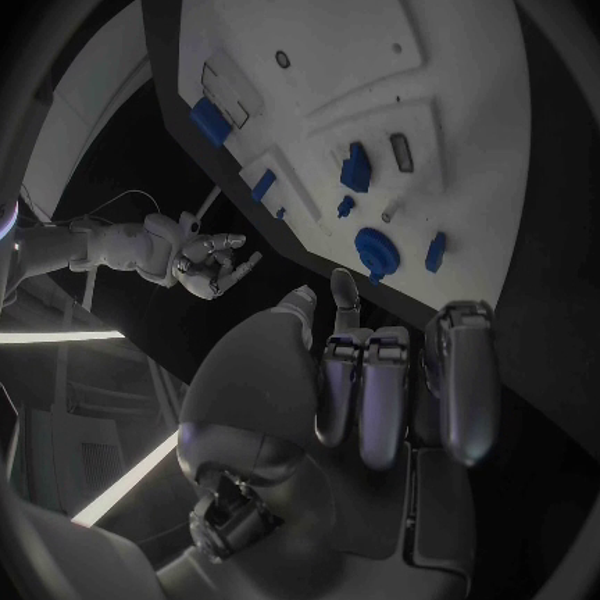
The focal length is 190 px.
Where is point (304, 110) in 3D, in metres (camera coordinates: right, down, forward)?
(0.002, -0.124, 0.127)

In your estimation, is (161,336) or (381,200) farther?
(161,336)

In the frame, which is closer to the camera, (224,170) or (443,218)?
(443,218)

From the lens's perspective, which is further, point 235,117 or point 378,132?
point 235,117

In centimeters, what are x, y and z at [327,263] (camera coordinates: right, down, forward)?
(6.4, -7.1, 44.9)

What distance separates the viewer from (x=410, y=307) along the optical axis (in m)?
0.307

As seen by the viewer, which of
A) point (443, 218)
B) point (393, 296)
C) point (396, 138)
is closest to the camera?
point (396, 138)

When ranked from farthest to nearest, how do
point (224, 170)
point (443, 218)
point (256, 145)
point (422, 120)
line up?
1. point (224, 170)
2. point (256, 145)
3. point (443, 218)
4. point (422, 120)

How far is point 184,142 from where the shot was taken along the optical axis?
1.463ft

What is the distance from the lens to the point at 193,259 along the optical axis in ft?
1.033

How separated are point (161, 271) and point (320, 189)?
12.35 inches

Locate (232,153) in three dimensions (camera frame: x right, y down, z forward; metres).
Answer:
(-0.125, -0.214, 0.298)

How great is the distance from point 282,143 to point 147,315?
1.479m

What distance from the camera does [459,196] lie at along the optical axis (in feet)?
0.306

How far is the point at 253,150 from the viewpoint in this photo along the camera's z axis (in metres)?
0.248

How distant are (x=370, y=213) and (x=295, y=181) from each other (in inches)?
4.13

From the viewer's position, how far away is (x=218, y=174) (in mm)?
488

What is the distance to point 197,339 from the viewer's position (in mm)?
1239

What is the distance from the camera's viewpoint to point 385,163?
116 mm

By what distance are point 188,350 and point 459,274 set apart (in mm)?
1515

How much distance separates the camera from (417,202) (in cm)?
12.8

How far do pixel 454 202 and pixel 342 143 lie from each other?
3.63 inches

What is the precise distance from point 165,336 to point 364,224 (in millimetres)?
1482
